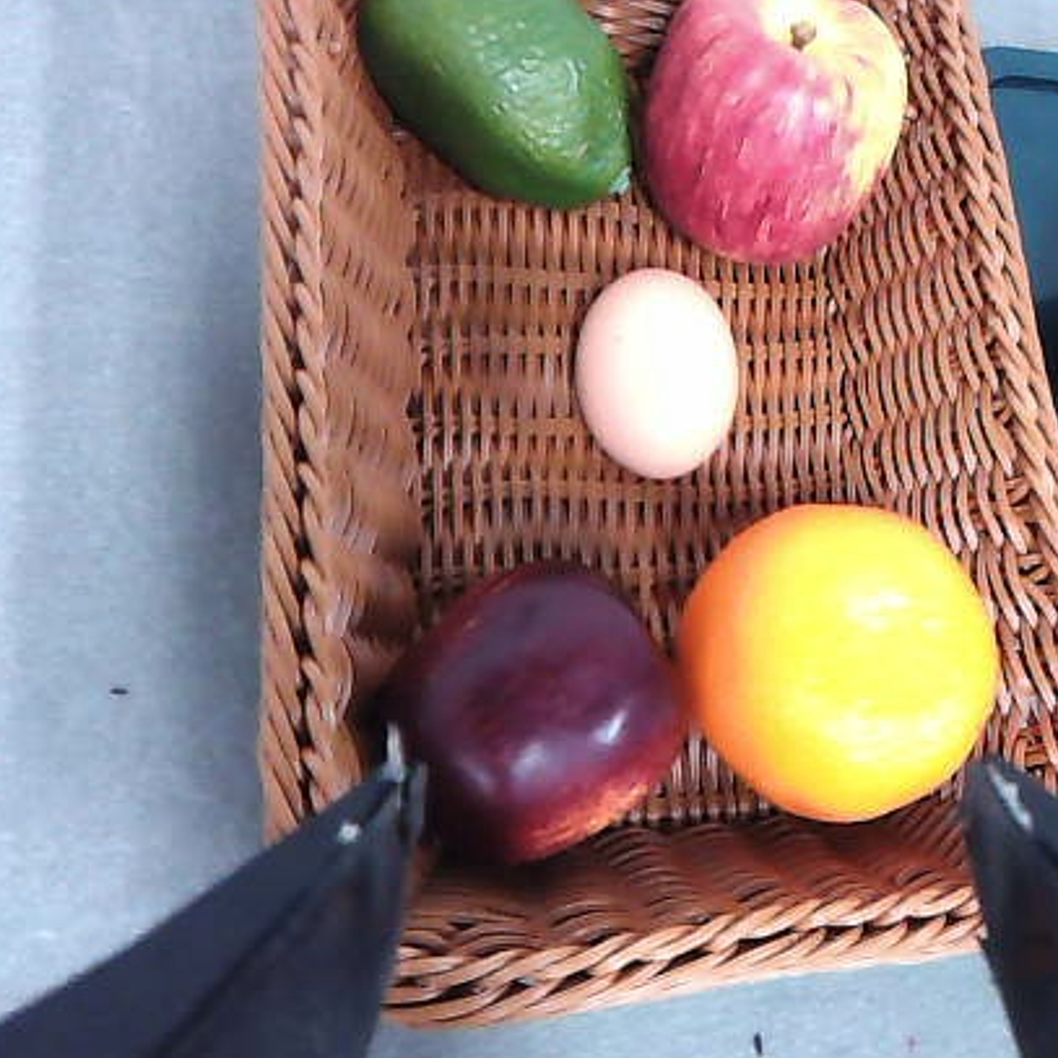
### The egg — how wide is it in reality, in mm?
43 mm

### How do the avocado and the dark plum compare, which is closer to the camera?
the dark plum

### Depth estimate for the red apple, please. (in mm)
302 mm

### The egg — depth, in mm?
304 mm

